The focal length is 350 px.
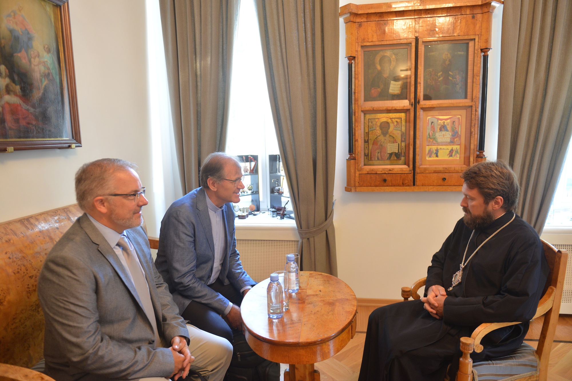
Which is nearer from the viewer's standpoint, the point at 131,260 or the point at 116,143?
the point at 131,260

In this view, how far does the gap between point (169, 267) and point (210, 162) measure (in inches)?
26.9

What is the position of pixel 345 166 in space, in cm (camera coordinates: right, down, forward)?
(53, -21, 315)

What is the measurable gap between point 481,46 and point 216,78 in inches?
83.6

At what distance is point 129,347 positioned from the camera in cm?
148

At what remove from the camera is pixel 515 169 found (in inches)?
108

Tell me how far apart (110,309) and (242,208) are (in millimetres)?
2064

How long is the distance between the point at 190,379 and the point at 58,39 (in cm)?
205

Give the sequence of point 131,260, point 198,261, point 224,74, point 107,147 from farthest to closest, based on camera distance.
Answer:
point 224,74
point 107,147
point 198,261
point 131,260

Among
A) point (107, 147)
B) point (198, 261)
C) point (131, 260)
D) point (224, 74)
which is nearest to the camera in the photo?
point (131, 260)

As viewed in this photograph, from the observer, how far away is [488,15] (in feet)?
8.60

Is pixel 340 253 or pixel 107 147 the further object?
pixel 340 253

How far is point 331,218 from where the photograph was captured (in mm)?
3059

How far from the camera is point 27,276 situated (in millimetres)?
1643

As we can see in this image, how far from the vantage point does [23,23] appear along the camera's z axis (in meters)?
1.84

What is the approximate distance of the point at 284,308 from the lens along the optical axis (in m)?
1.75

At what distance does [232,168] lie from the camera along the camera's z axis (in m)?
2.20

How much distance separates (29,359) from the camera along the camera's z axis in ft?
5.41

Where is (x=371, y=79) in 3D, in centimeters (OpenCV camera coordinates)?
(70, -91, 285)

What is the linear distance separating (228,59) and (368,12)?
47.3 inches

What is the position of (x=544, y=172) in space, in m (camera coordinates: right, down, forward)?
(2.00, -0.14, 2.72)

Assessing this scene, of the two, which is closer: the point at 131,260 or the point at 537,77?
the point at 131,260

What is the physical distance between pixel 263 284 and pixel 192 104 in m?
1.77
